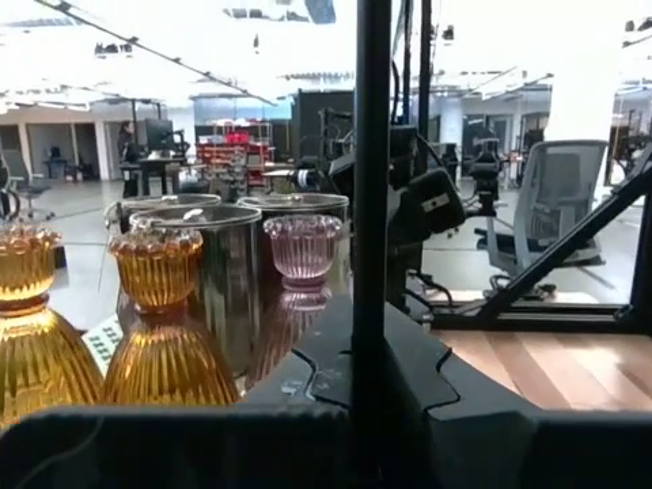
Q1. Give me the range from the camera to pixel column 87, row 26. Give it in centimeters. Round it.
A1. The camera is 432 centimeters from pixel column 87, row 26.

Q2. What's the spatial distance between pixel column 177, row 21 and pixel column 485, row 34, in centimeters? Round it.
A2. Just about 303 centimeters.

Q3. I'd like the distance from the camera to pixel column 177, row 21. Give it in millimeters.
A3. 4404 millimeters from the camera.

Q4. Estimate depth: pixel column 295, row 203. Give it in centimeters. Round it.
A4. Close to 30 centimeters.

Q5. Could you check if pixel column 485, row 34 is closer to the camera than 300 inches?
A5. yes

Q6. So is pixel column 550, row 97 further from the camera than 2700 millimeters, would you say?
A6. yes

